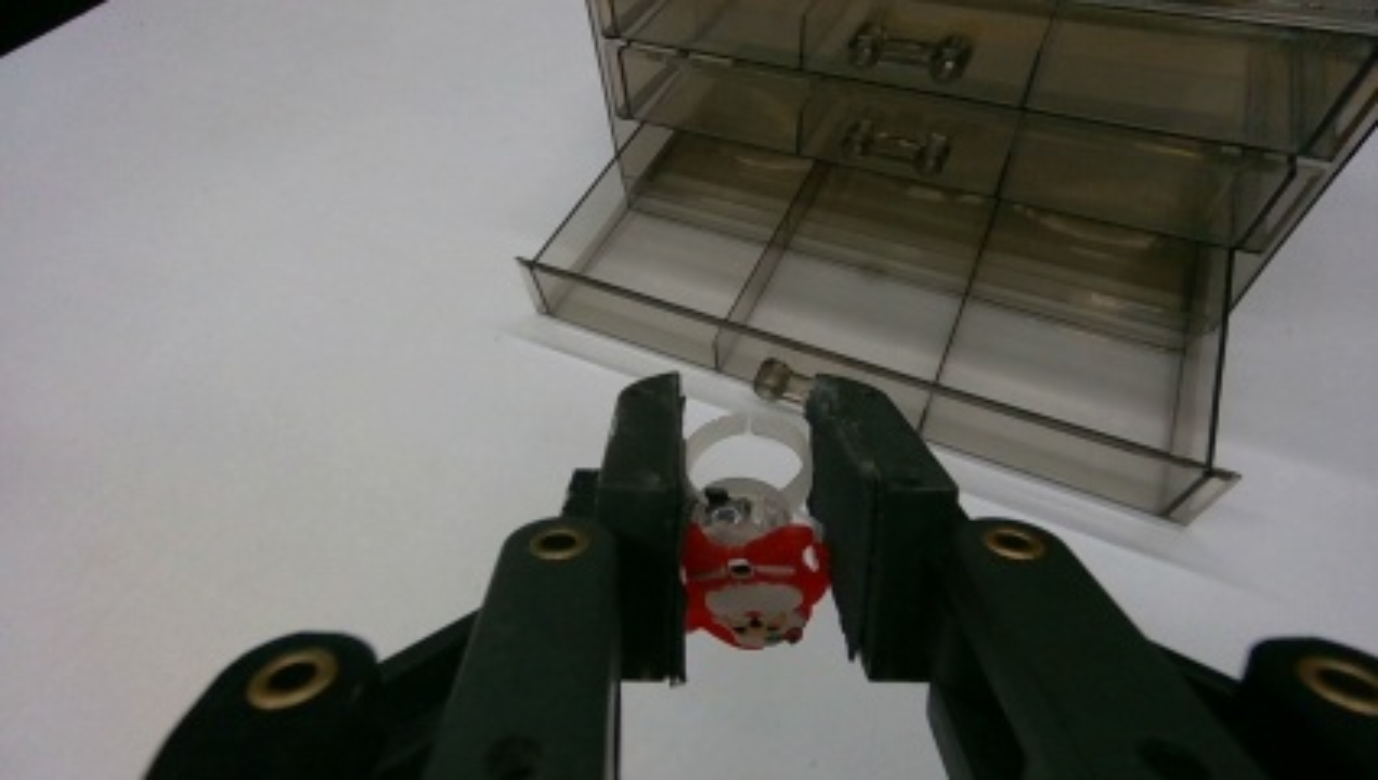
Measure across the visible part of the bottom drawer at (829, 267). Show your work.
True span ≈ 22.8 cm
Endpoints: (592, 191), (1213, 391)
Apparent span = √((1213 - 592)² + (391 - 191)²) = 652 px
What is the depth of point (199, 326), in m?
0.291
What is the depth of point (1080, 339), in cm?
24.6
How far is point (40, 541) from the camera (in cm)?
23.4
